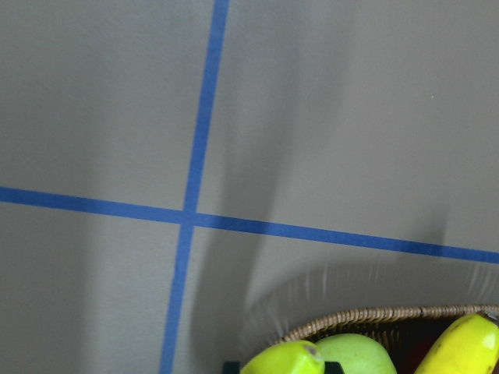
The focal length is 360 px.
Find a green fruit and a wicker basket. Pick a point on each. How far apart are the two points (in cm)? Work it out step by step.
Green fruit: pixel (290, 358), depth: about 15.7 cm
Wicker basket: pixel (399, 327), depth: about 29.8 cm
Difference in the image plane: about 11.5 cm
Depth difference = 29.8 - 15.7 = 14.1 cm
Total distance = sqrt(difference in the image plane^2 + depth difference^2) = sqrt(11.5^2 + 14.1^2) = 18.2 cm
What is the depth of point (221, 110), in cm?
25.7
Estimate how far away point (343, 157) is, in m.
0.28
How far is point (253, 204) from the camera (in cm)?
27.0
